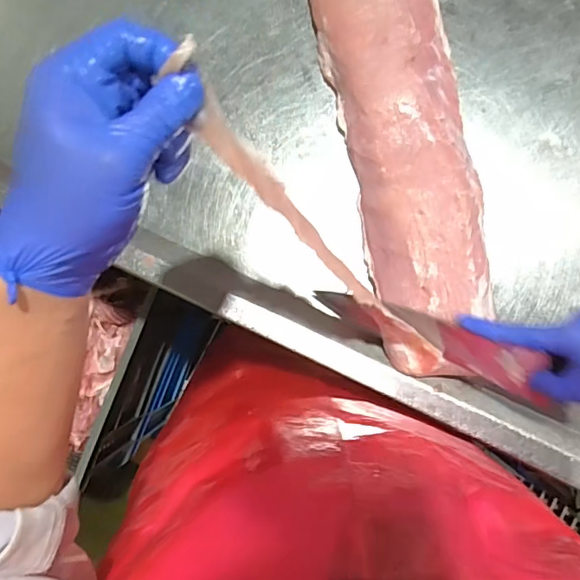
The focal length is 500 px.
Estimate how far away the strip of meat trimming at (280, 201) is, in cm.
37.1
